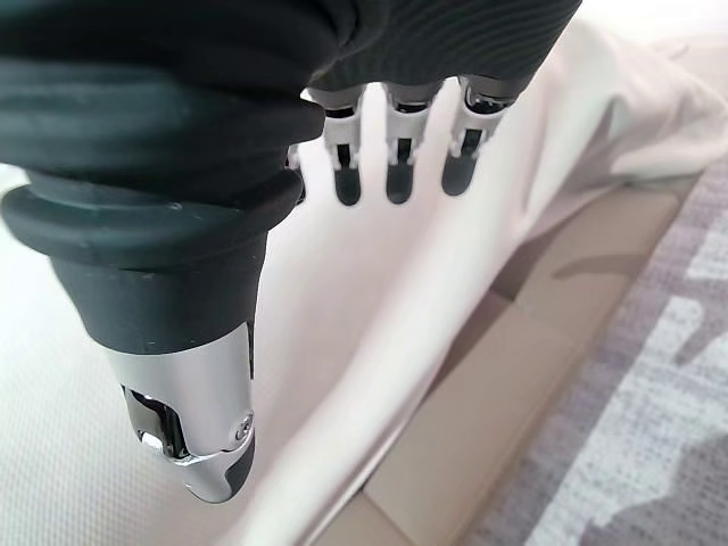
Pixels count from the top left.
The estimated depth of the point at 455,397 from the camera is 0.306 m.
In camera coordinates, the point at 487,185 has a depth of 0.311 m.
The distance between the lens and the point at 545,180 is 0.334 m.
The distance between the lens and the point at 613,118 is 0.331 m.
